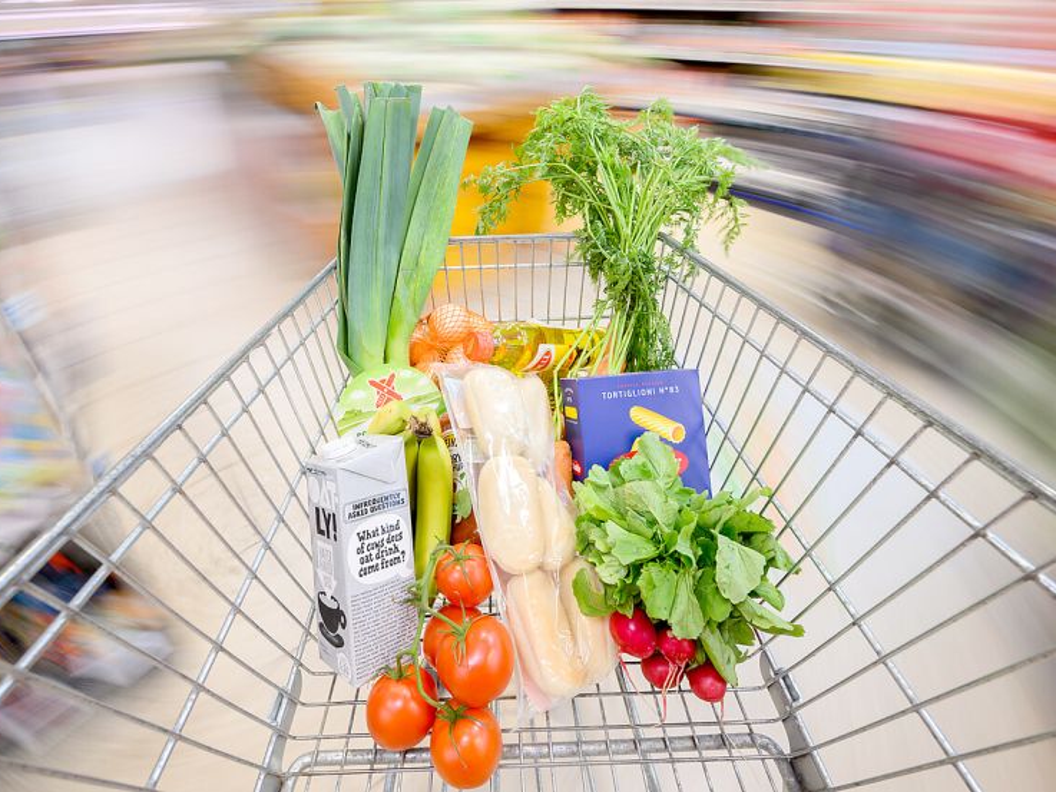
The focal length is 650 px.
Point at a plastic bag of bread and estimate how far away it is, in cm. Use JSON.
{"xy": [528, 530], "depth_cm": 57.4}
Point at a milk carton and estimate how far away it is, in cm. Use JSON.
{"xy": [361, 554], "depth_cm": 52.7}
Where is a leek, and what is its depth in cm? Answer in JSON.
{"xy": [390, 215], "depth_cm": 78.3}
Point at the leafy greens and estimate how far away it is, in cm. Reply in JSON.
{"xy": [622, 209], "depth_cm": 72.8}
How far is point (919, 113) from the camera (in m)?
0.801
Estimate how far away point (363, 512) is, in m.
0.529
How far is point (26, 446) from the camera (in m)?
0.790
